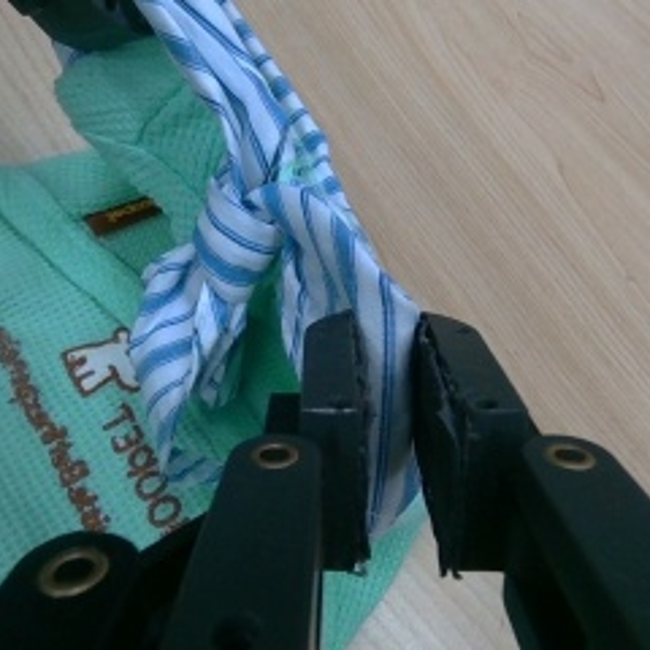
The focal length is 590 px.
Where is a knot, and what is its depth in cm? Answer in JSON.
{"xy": [234, 236], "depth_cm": 9.7}
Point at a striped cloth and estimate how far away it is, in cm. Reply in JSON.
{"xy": [277, 218], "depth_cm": 9.6}
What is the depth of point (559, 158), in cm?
25.3
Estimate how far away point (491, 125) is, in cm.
25.3
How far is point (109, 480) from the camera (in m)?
0.16
